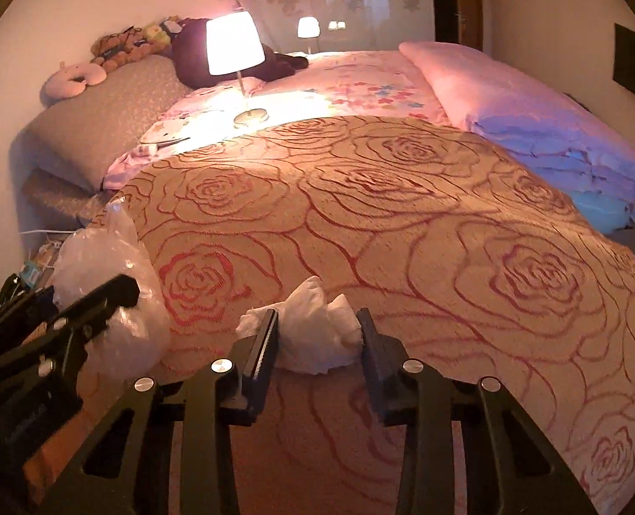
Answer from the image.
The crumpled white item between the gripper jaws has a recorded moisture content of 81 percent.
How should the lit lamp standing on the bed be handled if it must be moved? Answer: Grasp it by its slender stem or base and keep it upright, avoiding pressure on the shade.
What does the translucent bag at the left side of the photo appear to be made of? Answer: Thin plastic
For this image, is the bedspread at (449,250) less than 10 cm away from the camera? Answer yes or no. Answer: No.
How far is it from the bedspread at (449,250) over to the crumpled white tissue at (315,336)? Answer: 10.3 cm.
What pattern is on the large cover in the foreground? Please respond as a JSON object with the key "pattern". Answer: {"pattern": "roses"}
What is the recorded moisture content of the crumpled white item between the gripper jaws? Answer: 81 percent
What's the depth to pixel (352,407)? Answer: 10.4 cm.
